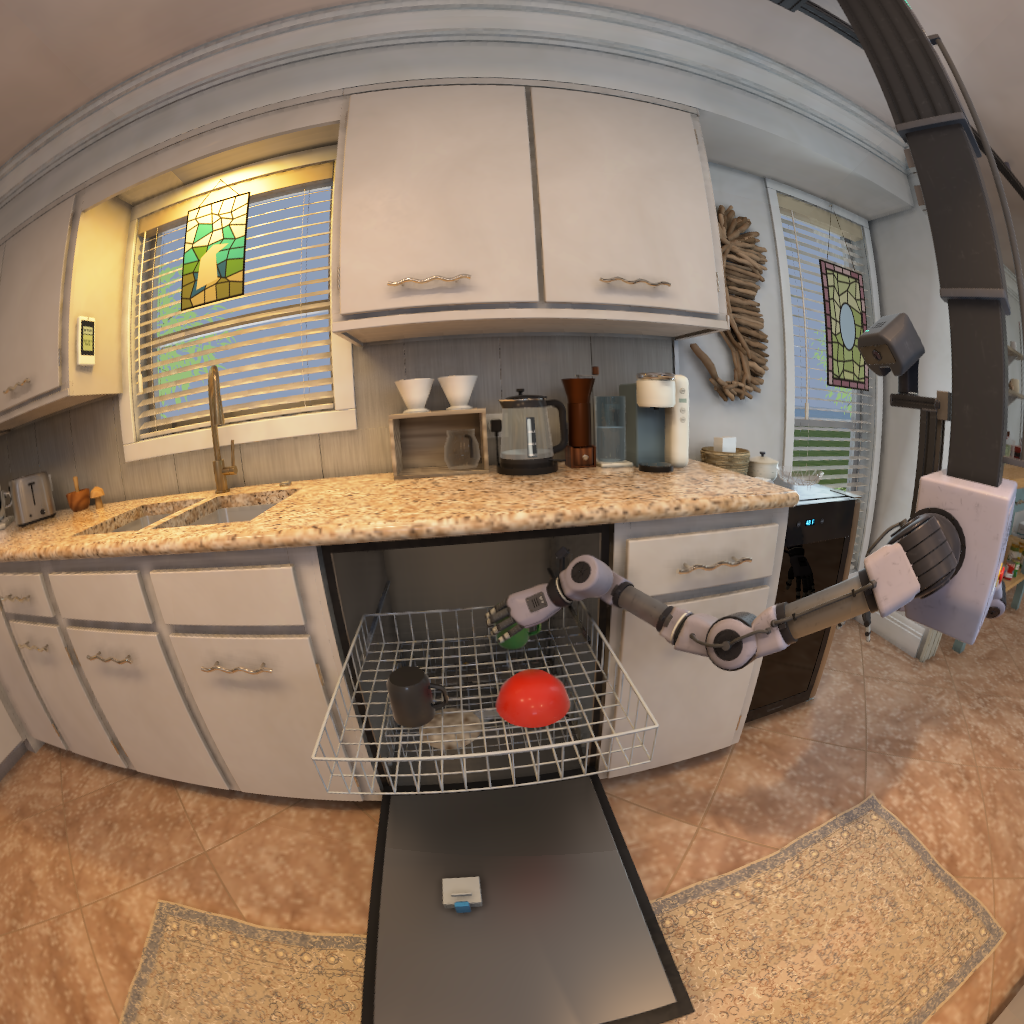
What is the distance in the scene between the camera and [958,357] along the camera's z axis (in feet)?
1.387

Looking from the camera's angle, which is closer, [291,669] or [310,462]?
[291,669]

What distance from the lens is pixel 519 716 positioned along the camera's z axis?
72.9 centimetres

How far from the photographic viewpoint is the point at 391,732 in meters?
1.176

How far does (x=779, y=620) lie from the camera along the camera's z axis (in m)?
0.576

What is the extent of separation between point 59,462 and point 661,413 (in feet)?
7.933

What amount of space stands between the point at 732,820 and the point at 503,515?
1099 mm

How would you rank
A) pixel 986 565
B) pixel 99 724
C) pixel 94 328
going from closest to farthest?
1. pixel 986 565
2. pixel 99 724
3. pixel 94 328

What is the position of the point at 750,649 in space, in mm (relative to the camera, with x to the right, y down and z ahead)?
(383, 221, 608)

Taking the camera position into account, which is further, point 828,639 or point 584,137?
point 828,639

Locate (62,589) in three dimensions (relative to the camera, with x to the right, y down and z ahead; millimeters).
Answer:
(-1234, 213, 733)

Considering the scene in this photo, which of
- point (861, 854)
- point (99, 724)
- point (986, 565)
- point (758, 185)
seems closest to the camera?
point (986, 565)

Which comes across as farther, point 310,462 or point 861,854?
point 310,462

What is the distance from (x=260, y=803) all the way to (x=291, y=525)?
99.3 centimetres

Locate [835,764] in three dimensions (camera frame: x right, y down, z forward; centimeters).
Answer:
(108.3, 84.5, 101.0)

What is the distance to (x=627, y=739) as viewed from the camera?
1033 mm

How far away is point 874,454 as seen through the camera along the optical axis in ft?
5.345

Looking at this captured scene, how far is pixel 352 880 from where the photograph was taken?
2.646ft

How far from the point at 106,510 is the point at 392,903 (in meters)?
1.548

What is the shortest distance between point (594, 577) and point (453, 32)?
1599mm

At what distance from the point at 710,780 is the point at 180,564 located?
5.198 ft

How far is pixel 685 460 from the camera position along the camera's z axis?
122.5 cm

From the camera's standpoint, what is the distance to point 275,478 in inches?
52.78
